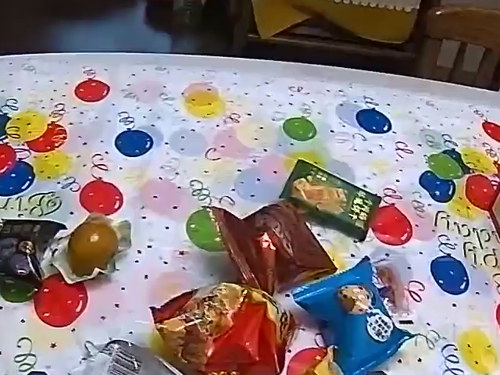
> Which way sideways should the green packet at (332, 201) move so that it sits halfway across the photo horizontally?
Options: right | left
left
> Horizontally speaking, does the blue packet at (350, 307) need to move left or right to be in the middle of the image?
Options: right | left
left
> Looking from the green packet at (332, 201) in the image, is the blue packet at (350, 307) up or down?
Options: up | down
down
